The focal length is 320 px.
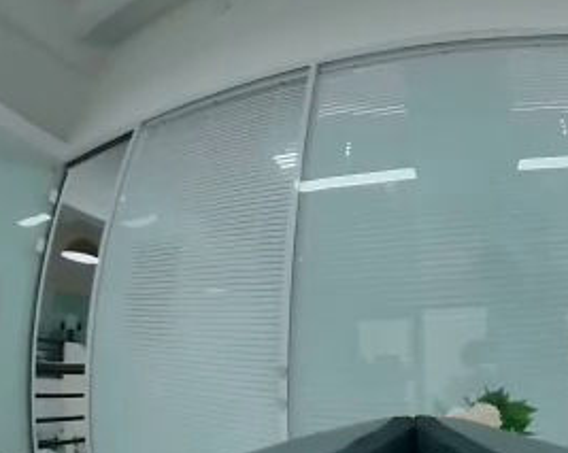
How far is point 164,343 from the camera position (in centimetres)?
122.1

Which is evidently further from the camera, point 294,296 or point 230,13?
point 230,13

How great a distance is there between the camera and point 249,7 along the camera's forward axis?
2.10 metres

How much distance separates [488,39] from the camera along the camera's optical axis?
1.06 m

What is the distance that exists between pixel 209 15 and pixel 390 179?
216.5 centimetres

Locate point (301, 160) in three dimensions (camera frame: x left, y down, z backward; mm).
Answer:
(-57, -246, -1233)

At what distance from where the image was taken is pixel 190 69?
6.646ft

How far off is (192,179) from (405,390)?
1230 mm

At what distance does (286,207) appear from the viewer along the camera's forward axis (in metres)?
1.17

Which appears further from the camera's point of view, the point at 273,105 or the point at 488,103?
the point at 273,105

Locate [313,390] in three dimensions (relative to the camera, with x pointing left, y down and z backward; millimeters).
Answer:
(-59, 458, -855)

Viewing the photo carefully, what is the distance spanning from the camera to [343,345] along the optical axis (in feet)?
2.82

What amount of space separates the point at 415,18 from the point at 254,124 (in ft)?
2.94

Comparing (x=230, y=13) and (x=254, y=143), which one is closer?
(x=254, y=143)

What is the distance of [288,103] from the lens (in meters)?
1.43

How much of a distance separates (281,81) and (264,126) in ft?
0.86

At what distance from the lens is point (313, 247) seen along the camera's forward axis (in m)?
1.04

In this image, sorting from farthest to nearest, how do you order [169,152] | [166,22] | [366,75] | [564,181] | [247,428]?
1. [166,22]
2. [169,152]
3. [366,75]
4. [247,428]
5. [564,181]

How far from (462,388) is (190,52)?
2421 millimetres

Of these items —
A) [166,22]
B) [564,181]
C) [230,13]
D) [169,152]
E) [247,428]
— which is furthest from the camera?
[166,22]

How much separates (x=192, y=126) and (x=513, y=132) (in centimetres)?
148.6

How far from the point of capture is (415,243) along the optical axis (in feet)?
2.85

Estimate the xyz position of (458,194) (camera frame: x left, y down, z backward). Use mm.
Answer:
(-506, -107, -860)
